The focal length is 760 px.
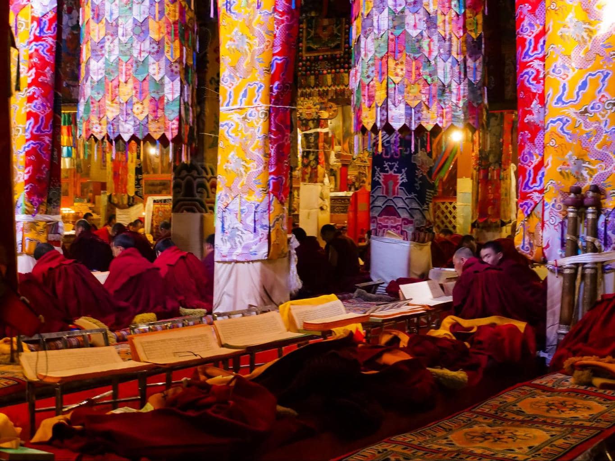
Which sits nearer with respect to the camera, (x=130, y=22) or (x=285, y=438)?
(x=285, y=438)

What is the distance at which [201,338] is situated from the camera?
14.5 feet

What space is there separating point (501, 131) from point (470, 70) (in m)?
4.49

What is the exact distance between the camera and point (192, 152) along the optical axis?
27.4ft

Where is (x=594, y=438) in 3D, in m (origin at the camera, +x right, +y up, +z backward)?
(1.31, -0.95, -3.45)

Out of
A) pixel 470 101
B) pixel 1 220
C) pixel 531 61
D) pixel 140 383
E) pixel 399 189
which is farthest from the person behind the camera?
pixel 399 189

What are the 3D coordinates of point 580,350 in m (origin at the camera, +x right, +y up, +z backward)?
(1.69, -0.74, -4.69)

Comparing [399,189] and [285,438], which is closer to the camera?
[285,438]

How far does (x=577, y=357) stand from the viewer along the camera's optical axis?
15.0ft

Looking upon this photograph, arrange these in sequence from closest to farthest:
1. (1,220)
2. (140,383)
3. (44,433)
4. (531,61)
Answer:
1. (1,220)
2. (44,433)
3. (140,383)
4. (531,61)

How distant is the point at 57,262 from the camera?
6254mm

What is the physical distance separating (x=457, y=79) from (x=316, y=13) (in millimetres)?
4451

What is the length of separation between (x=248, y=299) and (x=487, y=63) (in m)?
6.00

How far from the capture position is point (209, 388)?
3521mm

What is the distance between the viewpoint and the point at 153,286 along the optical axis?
7.07 m

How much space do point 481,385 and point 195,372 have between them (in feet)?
5.91

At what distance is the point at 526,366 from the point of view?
200 inches

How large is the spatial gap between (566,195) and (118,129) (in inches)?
167

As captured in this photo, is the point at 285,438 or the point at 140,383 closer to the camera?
the point at 285,438

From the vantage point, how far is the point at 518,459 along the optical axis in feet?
10.4

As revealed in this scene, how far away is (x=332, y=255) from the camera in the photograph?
10289 millimetres

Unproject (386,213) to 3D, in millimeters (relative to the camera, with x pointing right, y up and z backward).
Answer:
(954, 210, -9164)

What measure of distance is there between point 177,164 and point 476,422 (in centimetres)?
579
